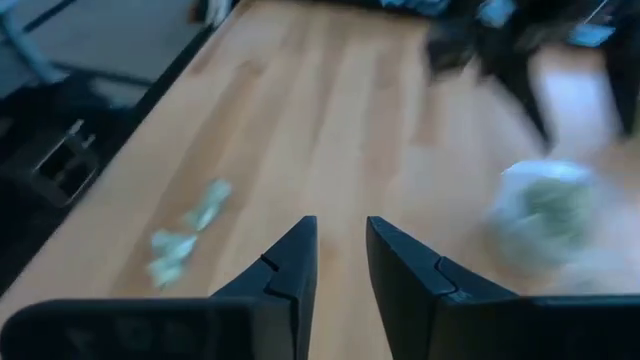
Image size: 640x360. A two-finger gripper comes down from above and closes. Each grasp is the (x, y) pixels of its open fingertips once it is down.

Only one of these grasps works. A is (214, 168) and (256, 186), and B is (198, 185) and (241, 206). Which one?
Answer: B

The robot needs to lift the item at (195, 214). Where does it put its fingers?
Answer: [[191, 199], [229, 219]]

